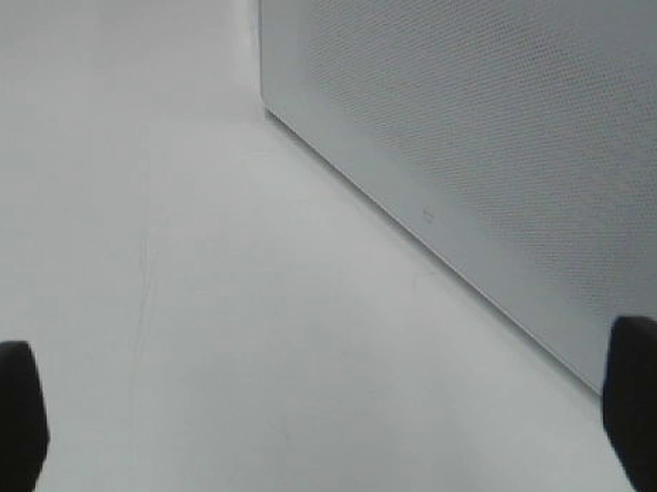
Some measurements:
The perforated white panel @ column 516, row 140 and point column 218, row 108: distance? Give it in centimetres. Digits only. Answer: 27.6
31 centimetres: is the white tabletop @ column 163, row 255 farther than that from the camera? Yes or no? Answer: Yes.
distance camera the perforated white panel @ column 516, row 140
Give it in centimetres. Digits only. Answer: 34.6
Is point column 153, row 318 less than 70 centimetres out from the lens? Yes or no? Answer: Yes.
Range to point column 286, row 72? Give it in centimetres. Digits only. Answer: 49.0
Point column 136, row 140 — depth? Give it in centimetres. Digits only. Answer: 52.0
